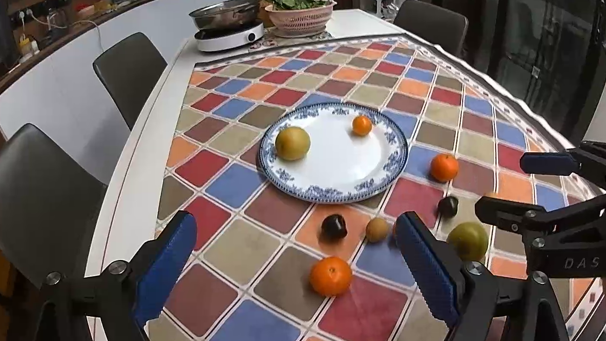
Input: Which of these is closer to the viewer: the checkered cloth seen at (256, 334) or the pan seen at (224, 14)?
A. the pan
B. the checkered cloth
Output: B
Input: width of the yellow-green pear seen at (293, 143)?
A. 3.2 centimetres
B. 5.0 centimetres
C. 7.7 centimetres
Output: B
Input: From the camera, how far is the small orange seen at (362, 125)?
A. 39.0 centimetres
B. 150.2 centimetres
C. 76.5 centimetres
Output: A
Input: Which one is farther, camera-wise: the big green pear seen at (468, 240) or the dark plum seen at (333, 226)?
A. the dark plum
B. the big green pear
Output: A
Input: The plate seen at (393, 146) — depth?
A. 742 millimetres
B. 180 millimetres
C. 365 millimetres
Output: C
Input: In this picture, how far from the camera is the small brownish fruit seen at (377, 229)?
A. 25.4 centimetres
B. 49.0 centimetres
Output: A
